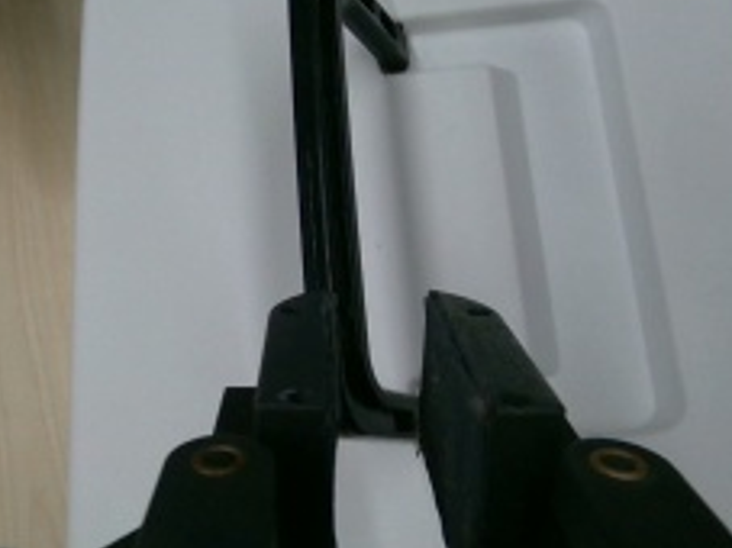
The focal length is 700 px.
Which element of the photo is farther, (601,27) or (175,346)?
(601,27)

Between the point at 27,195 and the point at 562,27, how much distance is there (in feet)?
0.877

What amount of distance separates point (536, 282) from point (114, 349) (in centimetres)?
10.2

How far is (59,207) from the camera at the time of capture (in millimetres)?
337

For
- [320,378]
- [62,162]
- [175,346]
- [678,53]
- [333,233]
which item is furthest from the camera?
[62,162]

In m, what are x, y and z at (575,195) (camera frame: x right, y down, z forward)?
(0.051, -0.019, 0.179)

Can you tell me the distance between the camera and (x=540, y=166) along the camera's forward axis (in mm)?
181

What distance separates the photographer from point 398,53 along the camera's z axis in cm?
18.4

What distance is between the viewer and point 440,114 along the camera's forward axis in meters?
0.183

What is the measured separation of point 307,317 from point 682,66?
0.137 metres

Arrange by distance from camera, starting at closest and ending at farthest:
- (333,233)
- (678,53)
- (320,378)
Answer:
(320,378) → (333,233) → (678,53)

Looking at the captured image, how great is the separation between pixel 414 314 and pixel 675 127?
0.079 metres

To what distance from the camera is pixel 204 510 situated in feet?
0.201

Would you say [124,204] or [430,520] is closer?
[430,520]

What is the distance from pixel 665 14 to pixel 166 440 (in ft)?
0.537

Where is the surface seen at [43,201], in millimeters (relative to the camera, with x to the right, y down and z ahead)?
(-161, -36, 338)

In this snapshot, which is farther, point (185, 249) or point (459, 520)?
point (185, 249)

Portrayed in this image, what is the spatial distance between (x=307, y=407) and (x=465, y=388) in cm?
1.9

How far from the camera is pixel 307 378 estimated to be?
0.259 feet

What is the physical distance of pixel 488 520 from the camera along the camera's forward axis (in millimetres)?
76

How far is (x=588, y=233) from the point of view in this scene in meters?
0.176

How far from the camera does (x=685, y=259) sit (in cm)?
16.9

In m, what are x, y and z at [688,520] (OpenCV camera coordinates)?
(0.028, 0.022, 0.063)
